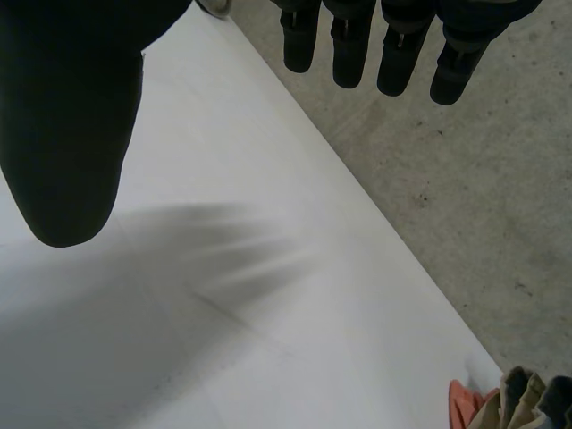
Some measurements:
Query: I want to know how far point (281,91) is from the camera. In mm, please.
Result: roughly 698 millimeters
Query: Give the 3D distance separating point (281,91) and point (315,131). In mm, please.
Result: roughly 106 millimeters
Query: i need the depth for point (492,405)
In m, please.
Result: roughly 0.316 meters
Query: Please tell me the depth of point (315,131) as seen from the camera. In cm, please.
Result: roughly 68.5 centimeters
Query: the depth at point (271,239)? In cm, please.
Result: roughly 29.9 centimeters
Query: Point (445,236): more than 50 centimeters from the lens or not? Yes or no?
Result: yes
